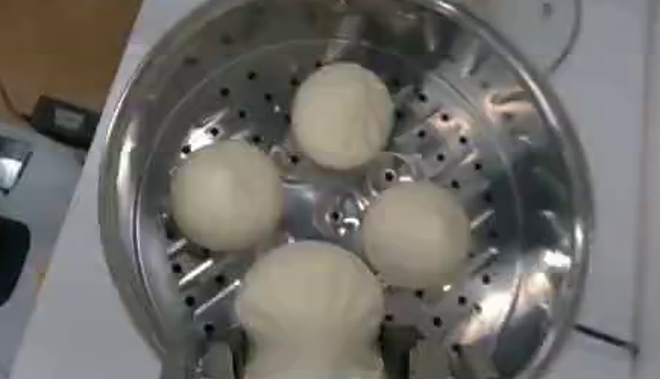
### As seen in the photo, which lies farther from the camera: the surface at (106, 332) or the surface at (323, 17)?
The surface at (106, 332).

